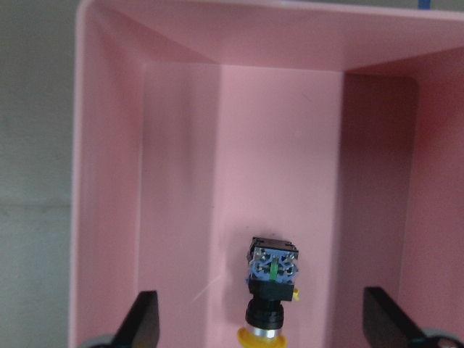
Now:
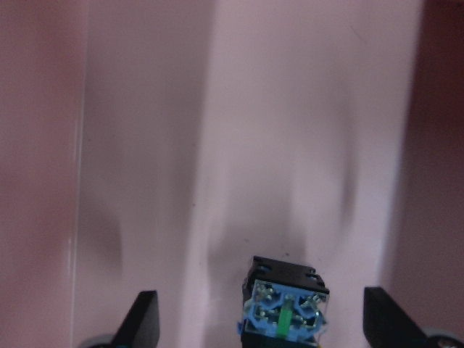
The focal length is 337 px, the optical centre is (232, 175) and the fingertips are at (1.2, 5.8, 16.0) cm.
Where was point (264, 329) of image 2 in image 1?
[261, 277]
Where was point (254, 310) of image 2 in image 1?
[255, 266]
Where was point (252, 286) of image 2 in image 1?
[253, 252]
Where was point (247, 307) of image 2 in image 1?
[251, 264]
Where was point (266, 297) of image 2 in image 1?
[262, 258]
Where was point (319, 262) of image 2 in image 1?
[293, 238]
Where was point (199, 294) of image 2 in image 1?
[219, 263]
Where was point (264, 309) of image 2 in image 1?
[261, 265]
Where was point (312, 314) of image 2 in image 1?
[289, 266]
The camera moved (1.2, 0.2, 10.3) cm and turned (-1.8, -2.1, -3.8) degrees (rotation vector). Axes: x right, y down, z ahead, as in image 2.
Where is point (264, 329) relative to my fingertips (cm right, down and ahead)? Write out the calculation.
Match in image 1: (261, 277)
Lens distortion: small
Corrected for the turn = (261, 277) rotated by (1.8, 2.1, 3.8) degrees = (267, 268)
Disparity in y = 268 - 329 = -61 px
Pixels from centre = 268 - 175 = 93 px
Depth = (focal length * move down - pixels from centre * move ahead) / disparity = (337 * 0.2 - 93 * 10.3) / (-61) = (67.4 - 957.9) / (-61) = -890.5 / (-61) = 14.6 cm
Right of the camera = (x - centre x) * depth / focal length = (264 - 232) * 14.6 / 337 = 1.4 cm
Down from the camera = (y - centre y) * depth / focal length = (329 - 175) * 14.6 / 337 = 6.7 cm
Offset = (right, down, depth) - fingertips = (1.4, 6.7, 14.6) - (1.2, 5.8, 16.0) = (0.2, 0.9, -1.4) cm
Would closing now pinch that exact spot? yes
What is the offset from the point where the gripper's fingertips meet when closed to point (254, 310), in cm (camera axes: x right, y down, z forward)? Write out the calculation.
Match in image 1: (255, 266)
Lens distortion: small
Corrected for the turn = (255, 266) rotated by (1.8, 2.1, 3.8) degrees = (261, 257)
Disparity in y = 257 - 310 = -53 px
Pixels from centre = 257 - 175 = 82 px
Depth = (focal length * move down - pixels from centre * move ahead) / disparity = (337 * 0.2 - 82 * 10.3) / (-53) = (67.4 - 844.6) / (-53) = -777.2 / (-53) = 14.7 cm
Right of the camera = (x - centre x) * depth / focal length = (254 - 232) * 14.7 / 337 = 1.0 cm
Down from the camera = (y - centre y) * depth / focal length = (310 - 175) * 14.7 / 337 = 5.9 cm
Offset = (right, down, depth) - fingertips = (1.0, 5.9, 14.7) - (1.2, 5.8, 16.0) = (-0.2, 0.1, -1.3) cm
Would closing now pinch that exact spot? yes
